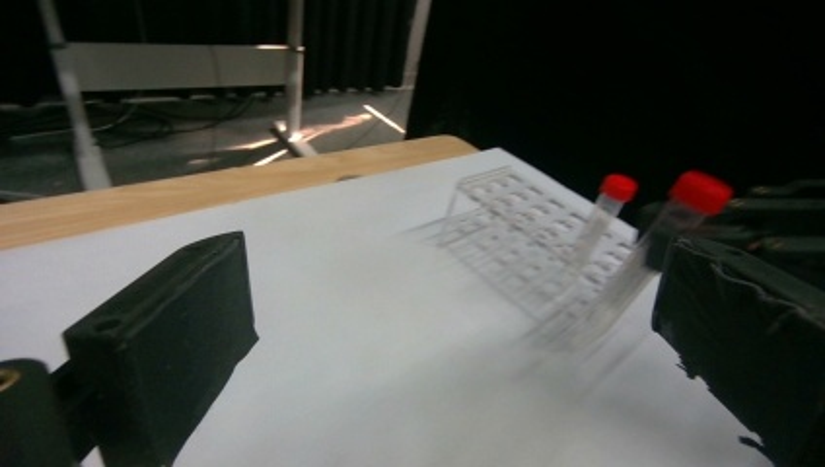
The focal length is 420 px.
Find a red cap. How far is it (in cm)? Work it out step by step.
Location: (699, 189)
Edges: (693, 206), (710, 175)
Size in the image = sqrt((710 - 693)**2 + (206 - 175)**2) = 35 px
Actual size ~ 1.6 cm
Distance from the camera = focal length * actual size / size in the image = 420 * 1.6 / 35 = 19.2 cm
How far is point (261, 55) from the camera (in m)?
1.603
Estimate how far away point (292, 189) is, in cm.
48.0
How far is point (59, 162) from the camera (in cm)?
142.3
